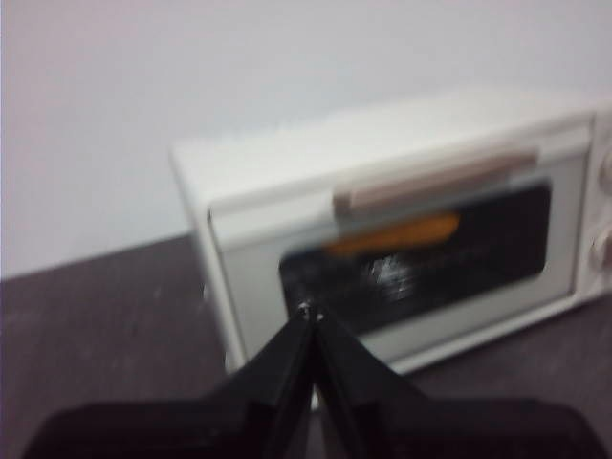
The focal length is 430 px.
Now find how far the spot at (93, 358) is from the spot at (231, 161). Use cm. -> 29.6
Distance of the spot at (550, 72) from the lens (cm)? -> 93.2
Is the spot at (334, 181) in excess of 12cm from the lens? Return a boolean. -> True
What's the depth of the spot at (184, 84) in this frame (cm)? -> 68.9
